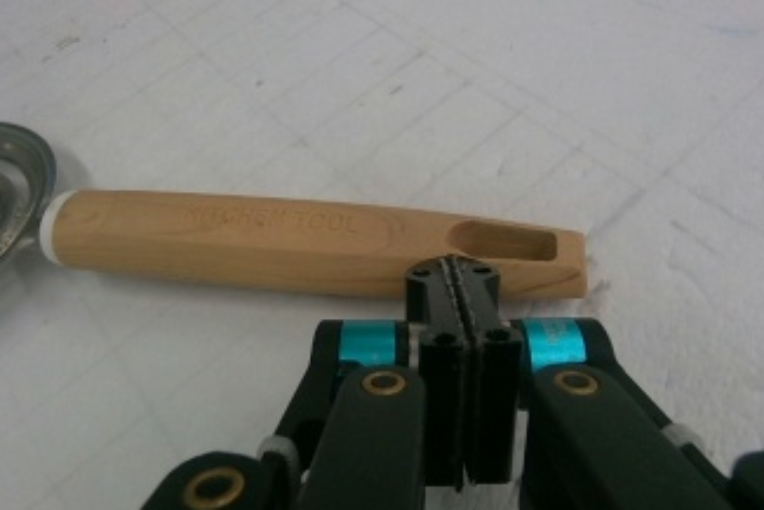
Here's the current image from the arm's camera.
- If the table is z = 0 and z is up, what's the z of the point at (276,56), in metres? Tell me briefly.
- Measured up from the table, the point at (276,56) is at 0.000 metres.
